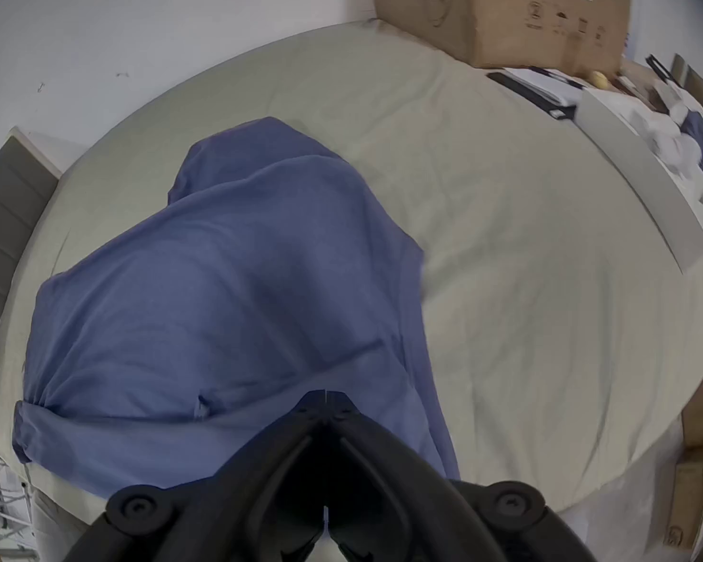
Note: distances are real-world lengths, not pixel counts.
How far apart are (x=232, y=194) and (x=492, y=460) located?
319 mm

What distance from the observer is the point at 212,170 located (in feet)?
0.940

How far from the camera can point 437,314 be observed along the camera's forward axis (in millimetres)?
196

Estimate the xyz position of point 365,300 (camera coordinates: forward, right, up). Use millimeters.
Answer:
(206, 10, -14)

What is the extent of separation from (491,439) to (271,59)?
2.724 feet

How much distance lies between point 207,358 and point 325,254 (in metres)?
0.136

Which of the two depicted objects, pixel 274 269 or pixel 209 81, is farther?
pixel 209 81

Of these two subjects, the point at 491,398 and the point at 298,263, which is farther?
the point at 298,263

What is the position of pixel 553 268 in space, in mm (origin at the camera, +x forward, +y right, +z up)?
(196, 177, 11)

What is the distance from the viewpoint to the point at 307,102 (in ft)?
1.186

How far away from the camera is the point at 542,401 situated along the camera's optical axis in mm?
155

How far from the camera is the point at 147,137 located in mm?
459

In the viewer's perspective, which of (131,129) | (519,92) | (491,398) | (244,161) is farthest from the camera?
(131,129)

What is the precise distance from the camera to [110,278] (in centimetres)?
24.4

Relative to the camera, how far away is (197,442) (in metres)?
0.168

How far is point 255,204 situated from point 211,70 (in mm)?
795

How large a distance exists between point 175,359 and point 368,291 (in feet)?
0.609

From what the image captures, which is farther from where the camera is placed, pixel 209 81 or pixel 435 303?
pixel 209 81

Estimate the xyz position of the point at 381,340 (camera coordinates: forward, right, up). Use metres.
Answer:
(0.192, 0.022, -0.043)

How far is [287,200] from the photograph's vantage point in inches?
9.41

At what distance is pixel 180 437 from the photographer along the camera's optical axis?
171mm

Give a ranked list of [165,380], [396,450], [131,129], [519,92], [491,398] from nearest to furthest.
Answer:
[396,450] → [491,398] → [165,380] → [519,92] → [131,129]

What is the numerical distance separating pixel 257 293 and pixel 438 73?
0.460 m
